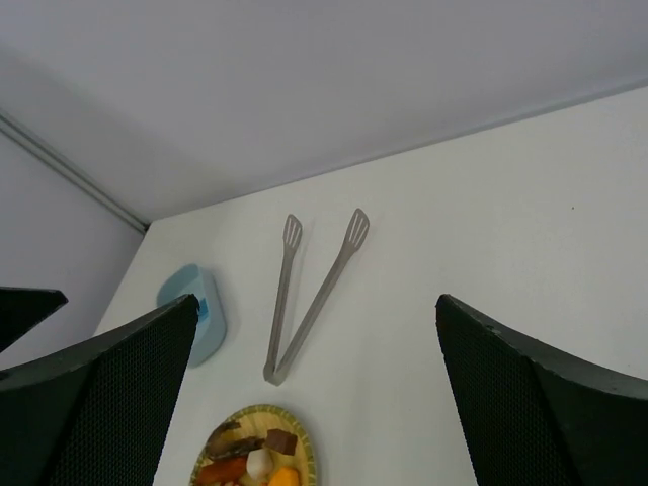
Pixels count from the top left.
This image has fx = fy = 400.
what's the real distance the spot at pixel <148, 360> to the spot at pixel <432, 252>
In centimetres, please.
45.3 cm.
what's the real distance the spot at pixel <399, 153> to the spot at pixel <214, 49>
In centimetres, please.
33.8 cm.
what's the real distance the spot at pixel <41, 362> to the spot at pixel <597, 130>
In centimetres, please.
60.7 cm.
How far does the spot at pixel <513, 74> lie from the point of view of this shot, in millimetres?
547 mm.
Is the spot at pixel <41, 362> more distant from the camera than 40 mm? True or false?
True.
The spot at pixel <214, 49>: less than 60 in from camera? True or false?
True.
